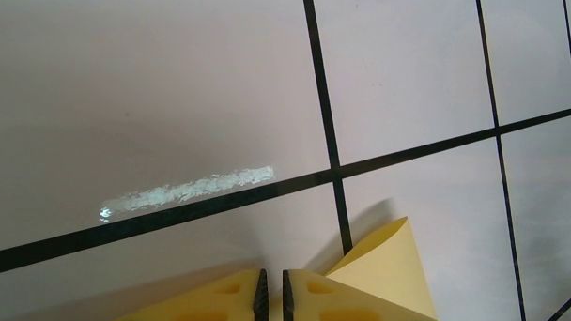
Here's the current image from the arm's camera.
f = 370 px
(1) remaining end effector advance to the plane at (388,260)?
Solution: Around 2.0 cm forward.
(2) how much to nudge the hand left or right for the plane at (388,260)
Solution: 3.6 cm to the right, more or less.
